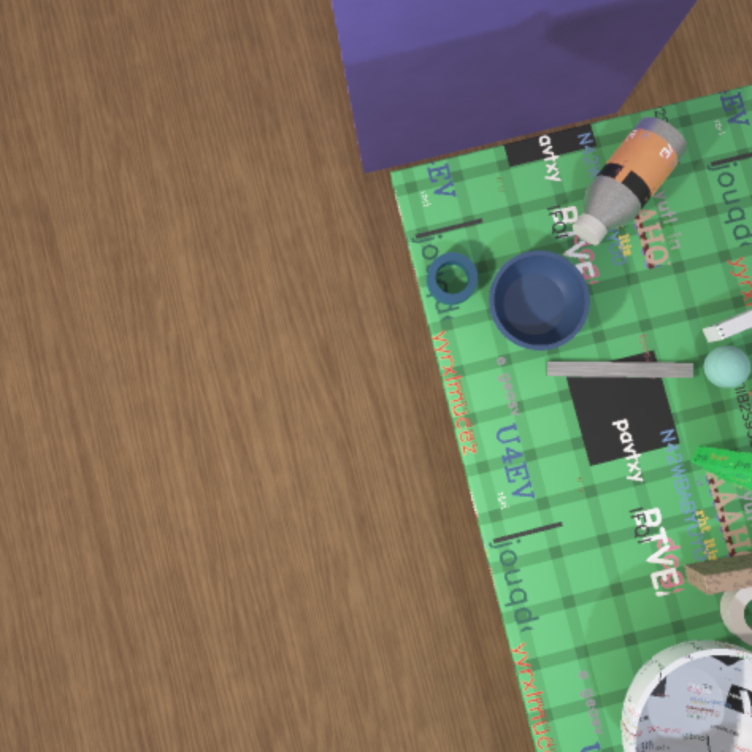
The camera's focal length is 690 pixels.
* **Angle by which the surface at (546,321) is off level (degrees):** 2°
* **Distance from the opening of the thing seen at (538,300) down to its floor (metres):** 0.027 m
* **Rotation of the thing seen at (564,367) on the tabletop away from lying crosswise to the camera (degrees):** 1°
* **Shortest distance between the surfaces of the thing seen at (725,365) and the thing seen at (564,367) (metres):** 0.010 m
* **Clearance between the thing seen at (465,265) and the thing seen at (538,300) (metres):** 0.015 m
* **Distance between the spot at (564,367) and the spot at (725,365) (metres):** 0.144 m
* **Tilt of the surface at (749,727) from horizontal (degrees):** 49°
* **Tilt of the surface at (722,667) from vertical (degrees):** 43°
